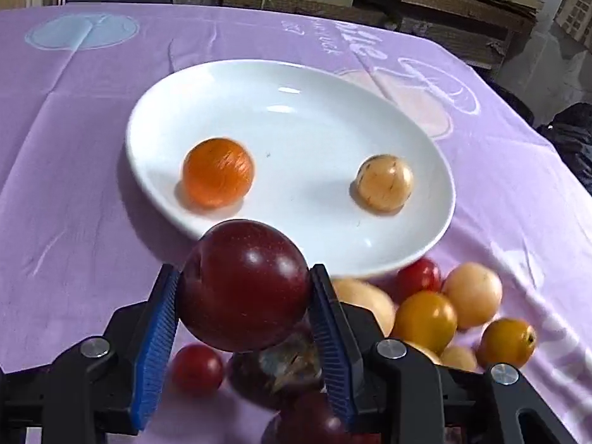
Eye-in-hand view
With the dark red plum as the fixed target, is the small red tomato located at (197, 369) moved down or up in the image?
up

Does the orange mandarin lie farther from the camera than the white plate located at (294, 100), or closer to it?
closer

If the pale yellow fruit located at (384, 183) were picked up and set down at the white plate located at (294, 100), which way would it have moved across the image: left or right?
left

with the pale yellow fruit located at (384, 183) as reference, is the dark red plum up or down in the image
down

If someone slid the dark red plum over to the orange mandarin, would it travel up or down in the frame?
up

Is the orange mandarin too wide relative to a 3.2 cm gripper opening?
yes

